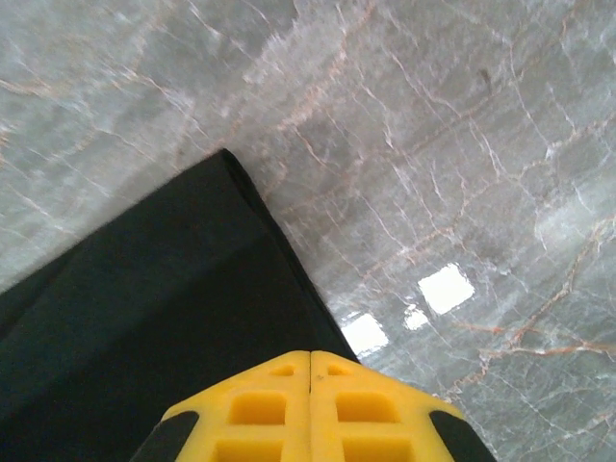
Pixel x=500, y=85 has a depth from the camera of 14.0 cm.
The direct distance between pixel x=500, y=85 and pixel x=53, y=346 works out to 20.4 cm.
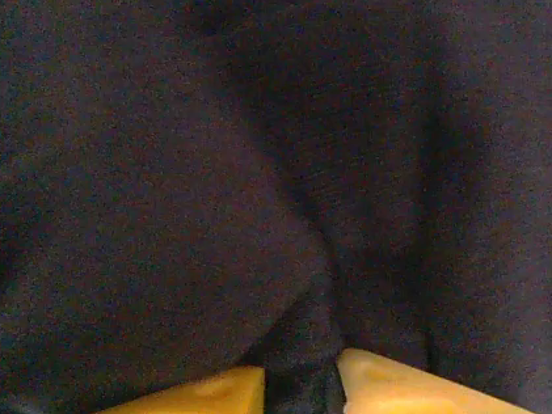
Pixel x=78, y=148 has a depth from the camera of 7.2 cm.
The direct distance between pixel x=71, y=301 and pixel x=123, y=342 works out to 1.0 cm.
